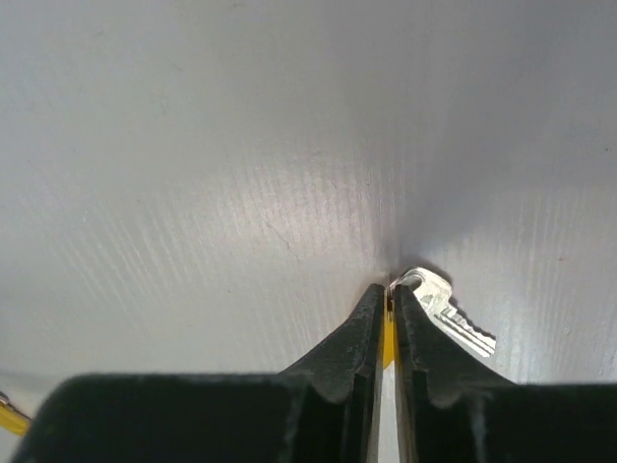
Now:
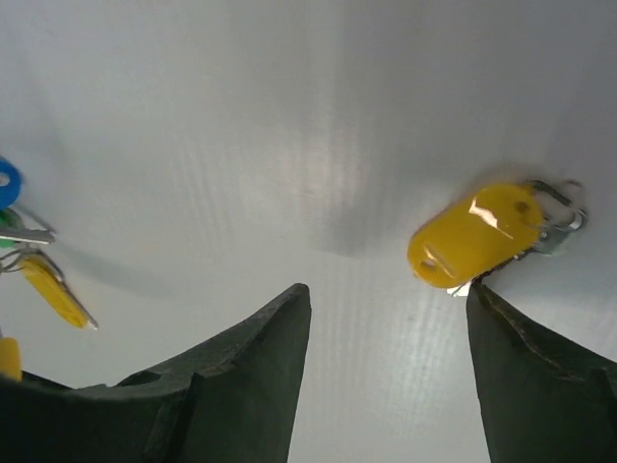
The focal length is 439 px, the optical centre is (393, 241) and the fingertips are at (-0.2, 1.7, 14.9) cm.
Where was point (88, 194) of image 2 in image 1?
[10, 324]
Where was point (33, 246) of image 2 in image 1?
out of view
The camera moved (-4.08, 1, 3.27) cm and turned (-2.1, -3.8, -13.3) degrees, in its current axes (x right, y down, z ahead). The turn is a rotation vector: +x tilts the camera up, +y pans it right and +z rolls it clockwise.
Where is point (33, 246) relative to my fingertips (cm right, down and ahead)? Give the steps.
In image 1: out of view, so can't triangulate
Estimated depth: about 21.8 cm
Right of the camera: about -18.2 cm
Down from the camera: about 0.3 cm
Offset = (right, down, depth) - fingertips = (-18.2, 0.3, 21.8) - (-0.2, 1.7, 14.9) = (-18.0, -1.4, 6.9) cm
Between the fingers? no
